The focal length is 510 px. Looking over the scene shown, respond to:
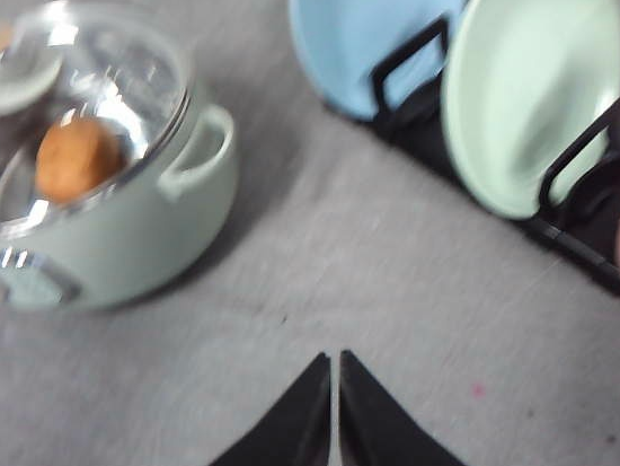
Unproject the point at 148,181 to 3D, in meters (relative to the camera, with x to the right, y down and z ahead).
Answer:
(-0.111, -0.036, 0.359)

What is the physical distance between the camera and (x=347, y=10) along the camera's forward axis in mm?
462

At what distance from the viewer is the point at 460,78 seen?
0.350 m

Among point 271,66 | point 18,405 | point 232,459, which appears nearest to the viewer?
point 232,459

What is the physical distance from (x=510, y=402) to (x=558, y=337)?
0.210 feet

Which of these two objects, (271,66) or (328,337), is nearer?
(328,337)

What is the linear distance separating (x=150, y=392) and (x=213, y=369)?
0.168 feet

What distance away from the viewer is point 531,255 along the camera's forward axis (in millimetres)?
418

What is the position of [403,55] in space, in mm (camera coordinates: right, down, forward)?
(85, -161, 466)

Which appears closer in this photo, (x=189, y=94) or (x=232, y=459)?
(x=232, y=459)

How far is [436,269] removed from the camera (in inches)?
16.74

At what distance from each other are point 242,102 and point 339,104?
145mm

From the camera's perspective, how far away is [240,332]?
0.420 metres

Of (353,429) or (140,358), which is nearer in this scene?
(353,429)

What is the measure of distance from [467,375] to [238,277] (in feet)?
0.679

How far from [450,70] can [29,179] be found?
0.395 metres

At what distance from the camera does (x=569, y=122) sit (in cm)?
42.9

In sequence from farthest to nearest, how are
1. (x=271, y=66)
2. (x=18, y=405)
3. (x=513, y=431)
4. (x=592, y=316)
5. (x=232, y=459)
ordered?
(x=271, y=66)
(x=18, y=405)
(x=592, y=316)
(x=513, y=431)
(x=232, y=459)

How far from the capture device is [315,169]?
504 millimetres

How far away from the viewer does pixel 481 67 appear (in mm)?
369

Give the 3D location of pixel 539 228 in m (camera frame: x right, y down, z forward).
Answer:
(0.186, -0.004, 0.407)

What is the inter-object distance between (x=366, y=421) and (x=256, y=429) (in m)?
0.019

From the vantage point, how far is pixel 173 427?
385 mm
